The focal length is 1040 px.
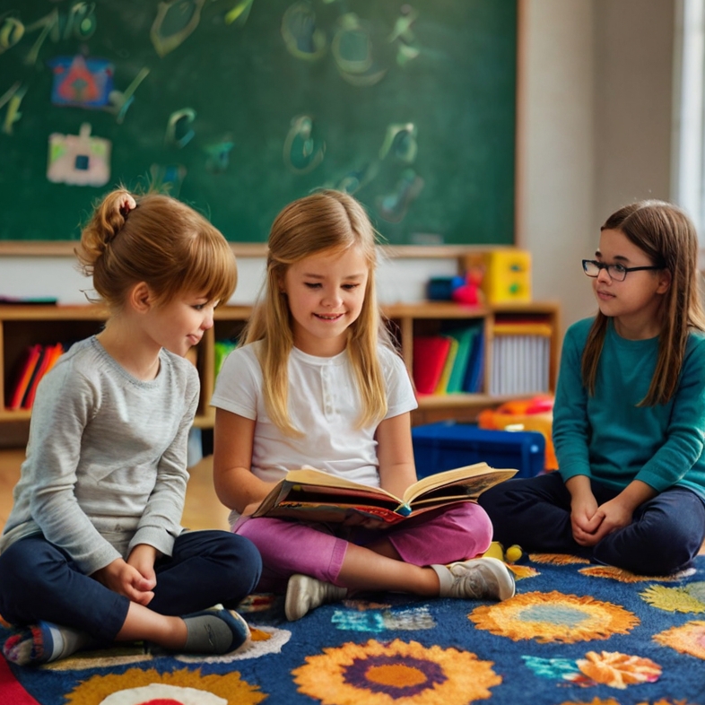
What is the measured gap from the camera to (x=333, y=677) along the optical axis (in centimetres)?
119

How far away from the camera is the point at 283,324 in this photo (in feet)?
5.47

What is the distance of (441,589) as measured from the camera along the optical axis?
5.02 ft

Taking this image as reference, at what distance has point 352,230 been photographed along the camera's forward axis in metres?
1.60

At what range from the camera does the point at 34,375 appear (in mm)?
3003

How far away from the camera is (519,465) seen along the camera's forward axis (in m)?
2.40

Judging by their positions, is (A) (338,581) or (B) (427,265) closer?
(A) (338,581)

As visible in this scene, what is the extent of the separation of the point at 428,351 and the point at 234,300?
0.68m

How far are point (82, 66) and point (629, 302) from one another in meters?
2.00

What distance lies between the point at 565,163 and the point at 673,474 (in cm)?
231

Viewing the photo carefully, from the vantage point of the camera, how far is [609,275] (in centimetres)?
186

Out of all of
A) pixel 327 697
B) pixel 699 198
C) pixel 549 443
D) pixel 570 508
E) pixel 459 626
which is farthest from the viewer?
pixel 699 198

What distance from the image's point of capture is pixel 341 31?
354 centimetres

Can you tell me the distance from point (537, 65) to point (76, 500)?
9.94ft

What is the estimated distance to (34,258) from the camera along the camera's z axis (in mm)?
3170

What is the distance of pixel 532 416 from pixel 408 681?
1.78 metres

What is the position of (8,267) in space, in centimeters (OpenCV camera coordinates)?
(-104, -26, 314)

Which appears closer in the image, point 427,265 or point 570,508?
point 570,508

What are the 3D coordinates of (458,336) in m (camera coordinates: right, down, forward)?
(0.37, -0.05, 3.61)

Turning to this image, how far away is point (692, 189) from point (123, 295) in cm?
251

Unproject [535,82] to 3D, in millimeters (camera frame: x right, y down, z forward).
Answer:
(678, -1001, 3868)

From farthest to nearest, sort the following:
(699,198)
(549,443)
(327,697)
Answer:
(699,198)
(549,443)
(327,697)

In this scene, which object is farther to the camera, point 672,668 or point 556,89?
point 556,89
